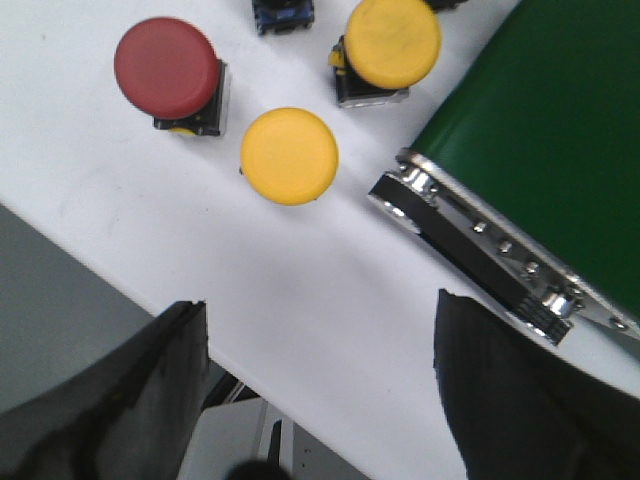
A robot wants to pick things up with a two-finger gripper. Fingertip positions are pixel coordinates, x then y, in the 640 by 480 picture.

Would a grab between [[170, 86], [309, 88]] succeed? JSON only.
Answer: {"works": false, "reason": "slips"}

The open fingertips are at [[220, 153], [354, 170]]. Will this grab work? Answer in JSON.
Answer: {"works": true}

